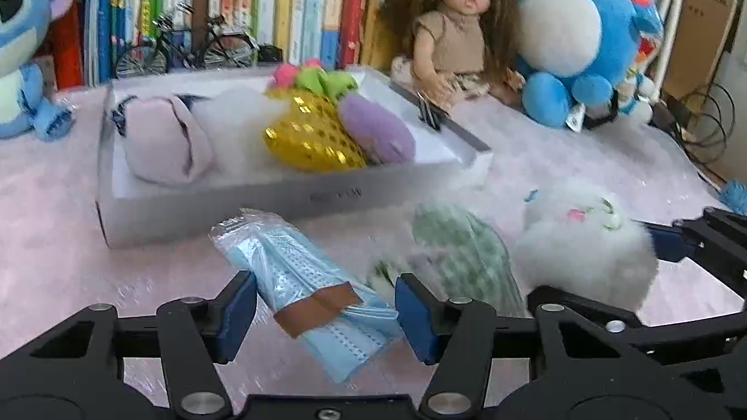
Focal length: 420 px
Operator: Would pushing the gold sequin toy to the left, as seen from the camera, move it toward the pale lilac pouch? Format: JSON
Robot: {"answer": "yes"}
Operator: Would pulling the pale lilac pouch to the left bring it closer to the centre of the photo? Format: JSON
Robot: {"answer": "no"}
